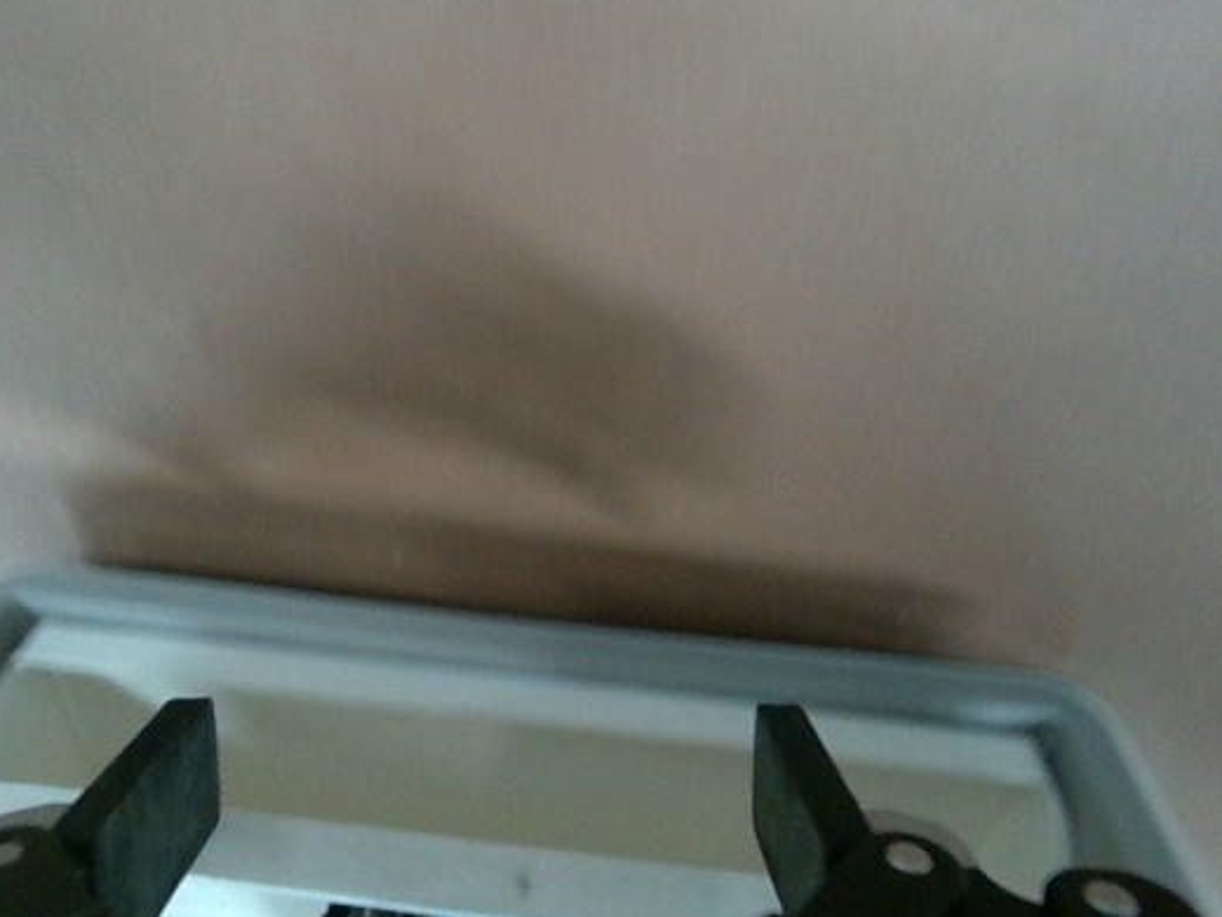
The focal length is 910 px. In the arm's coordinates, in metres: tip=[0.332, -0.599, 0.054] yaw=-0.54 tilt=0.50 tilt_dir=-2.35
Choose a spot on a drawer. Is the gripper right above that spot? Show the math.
Drawer: pixel (536, 647)
Where the gripper would land: (485, 754)
Gap right in the image ≈ 0.002 m
Gap up in the image ≈ -0.025 m (as if seen from straight overhead; perspective puts the point's pixel above the landing spot)
Image right, in the arm's axes = (cos(yaw), sin(yaw)) = (cos(-0.54), sin(-0.54)) = (0.858, -0.514)
Image up, in the arm's axes = (-sin(yaw), cos(yaw)) = (0.514, 0.858)
Move = gap right × image right + gap up × image up = 0.002 × (0.858, -0.514) + (-0.025) × (0.514, 0.858) = (-0.011, -0.022) m
Goal = tip + move = (0.332, -0.599) + (-0.011, -0.022) = (0.321, -0.621) m
Length of the move = √((-0.011)² + (-0.022)²) = 0.025 m
Lined up (within 0.02 m)? 0.025 ≥ 0.02, so no
